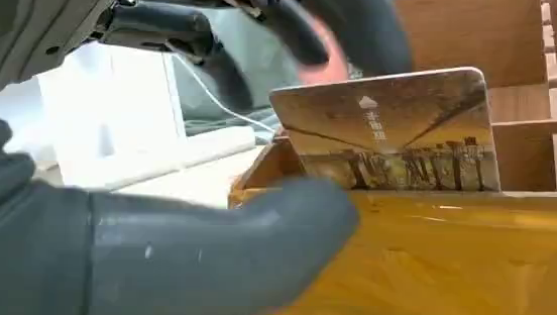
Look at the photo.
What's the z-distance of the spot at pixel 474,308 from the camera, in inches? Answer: 4.6 in
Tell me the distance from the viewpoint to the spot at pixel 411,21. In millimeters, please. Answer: 268 mm
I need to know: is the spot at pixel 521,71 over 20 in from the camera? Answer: no
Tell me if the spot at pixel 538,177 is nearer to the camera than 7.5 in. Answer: yes
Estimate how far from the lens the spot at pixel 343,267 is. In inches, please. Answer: 5.4 in
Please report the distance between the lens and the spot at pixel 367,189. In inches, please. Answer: 5.2 in
